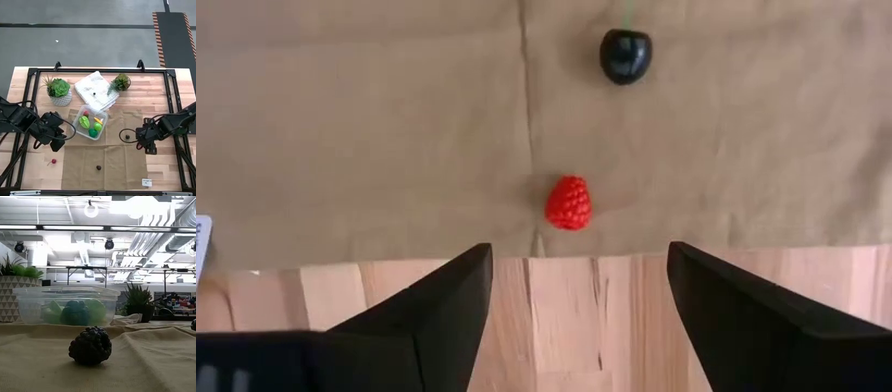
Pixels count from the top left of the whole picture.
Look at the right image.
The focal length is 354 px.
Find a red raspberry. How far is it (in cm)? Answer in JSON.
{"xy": [568, 204], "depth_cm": 17.4}
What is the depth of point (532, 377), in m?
0.21
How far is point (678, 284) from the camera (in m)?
0.10
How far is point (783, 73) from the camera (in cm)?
17.8
